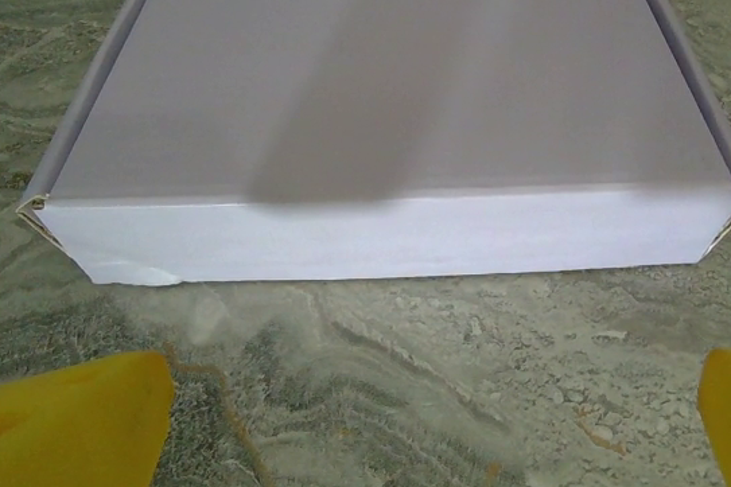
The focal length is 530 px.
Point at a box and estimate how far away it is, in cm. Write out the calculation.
Position in the image: (339, 105)
Edge pixels: (66, 113), (713, 93)
Span in the image = √((713 − 66)² + (113 − 93)²) = 647 px
True span ≈ 20.0 cm
Depth = focal length × true span / span in the image = 530 × 20.0 / 647 = 16.4 cm
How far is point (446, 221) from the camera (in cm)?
14.9
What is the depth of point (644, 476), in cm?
13.7
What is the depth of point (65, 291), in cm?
17.0
